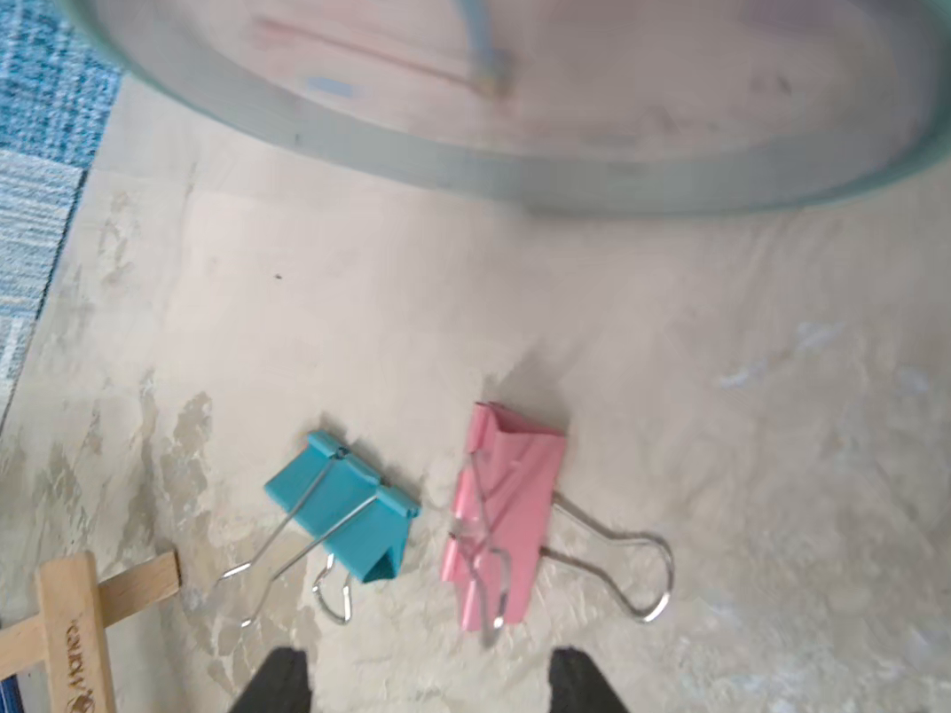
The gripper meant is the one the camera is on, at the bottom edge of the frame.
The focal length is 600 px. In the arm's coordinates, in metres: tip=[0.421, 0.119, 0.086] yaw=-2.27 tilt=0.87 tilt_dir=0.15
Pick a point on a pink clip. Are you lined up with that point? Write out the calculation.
Pink clip: pixel (516, 451)
Going straight down, the gripper lands at: (624, 582)
Offset right in the picture ~ -0.019 m
Offset up in the picture ~ 0.030 m
Picture right, in the arm's axes = (cos(yaw), sin(yaw)) = (cos(-2.27), sin(-2.27)) = (-0.644, -0.765)
Picture up, in the arm's axes = (-sin(yaw), cos(yaw)) = (0.765, -0.644)
Move = offset right * picture right + offset up * picture up = -0.019 * (-0.644, -0.765) + 0.030 * (0.765, -0.644) = (0.035, -0.005) m
Goal = tip + move = (0.421, 0.119) + (0.035, -0.005) = (0.456, 0.114) m
Length of the move = sqrt(0.035**2 + (-0.005)**2) = 0.035 m
Lined up (within 0.02 m)? 0.035 >= 0.02, so no
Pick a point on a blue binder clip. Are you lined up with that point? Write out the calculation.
Blue binder clip: pixel (326, 489)
Going straight down, the gripper lands at: (624, 582)
Offset right in the picture ~ -0.097 m
Offset up in the picture ~ 0.013 m
Picture right, in the arm's axes = (cos(yaw), sin(yaw)) = (cos(-2.27), sin(-2.27)) = (-0.644, -0.765)
Picture up, in the arm's axes = (-sin(yaw), cos(yaw)) = (0.765, -0.644)
Move = offset right * picture right + offset up * picture up = -0.097 * (-0.644, -0.765) + 0.013 * (0.765, -0.644) = (0.072, 0.066) m
Goal = tip + move = (0.421, 0.119) + (0.072, 0.066) = (0.493, 0.185) m
Length of the move = sqrt(0.072**2 + 0.066**2) = 0.098 m
Lined up (within 0.02 m)? 0.098 >= 0.02, so no
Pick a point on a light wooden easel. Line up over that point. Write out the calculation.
Light wooden easel: pixel (60, 639)
Going straight down, the gripper lands at: (624, 582)
Offset right in the picture ~ -0.213 m
Offset up in the picture ~ -0.051 m
Picture right, in the arm's axes = (cos(yaw), sin(yaw)) = (cos(-2.27), sin(-2.27)) = (-0.644, -0.765)
Picture up, in the arm's axes = (-sin(yaw), cos(yaw)) = (0.765, -0.644)
Move = offset right * picture right + offset up * picture up = -0.213 * (-0.644, -0.765) + (-0.051) * (0.765, -0.644) = (0.098, 0.196) m
Goal = tip + move = (0.421, 0.119) + (0.098, 0.196) = (0.519, 0.315) m
Length of the move = sqrt(0.098**2 + 0.196**2) = 0.219 m
Lined up already (within 0.02 m)? 0.219 >= 0.02, so no
